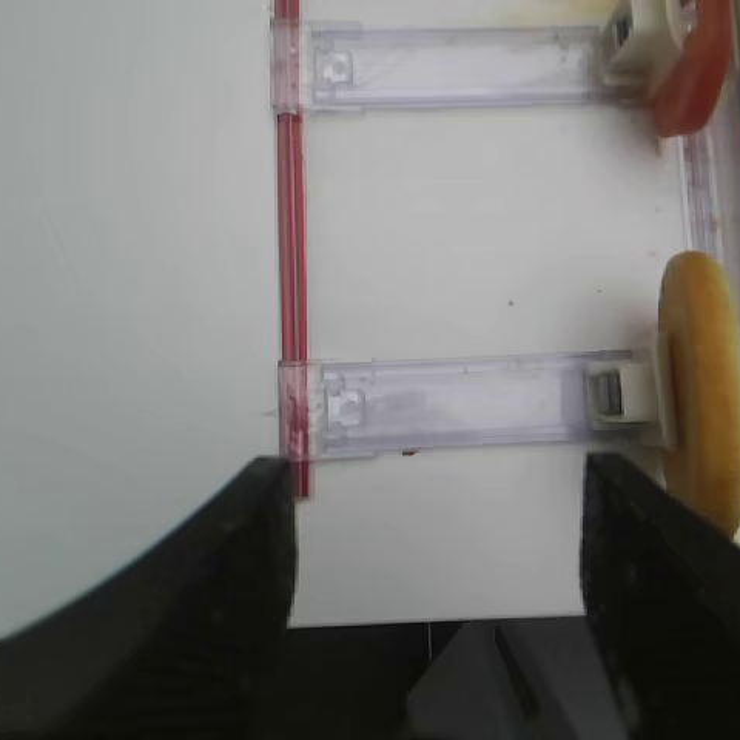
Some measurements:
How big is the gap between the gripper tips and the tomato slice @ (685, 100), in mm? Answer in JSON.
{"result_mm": 209}
